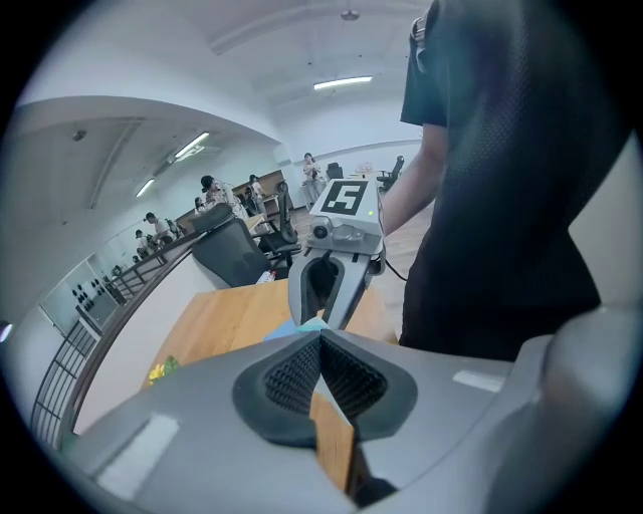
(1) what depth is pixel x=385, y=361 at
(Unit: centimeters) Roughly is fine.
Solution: 6 cm.
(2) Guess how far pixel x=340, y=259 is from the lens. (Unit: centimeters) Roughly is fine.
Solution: 18 cm.
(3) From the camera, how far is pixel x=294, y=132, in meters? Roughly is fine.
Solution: 3.47 m.
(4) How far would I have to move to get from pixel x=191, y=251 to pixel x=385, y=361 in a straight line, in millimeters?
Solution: 1127 mm.
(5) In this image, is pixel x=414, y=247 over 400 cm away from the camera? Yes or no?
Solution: No.
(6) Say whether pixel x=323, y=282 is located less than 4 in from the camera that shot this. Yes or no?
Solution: No.
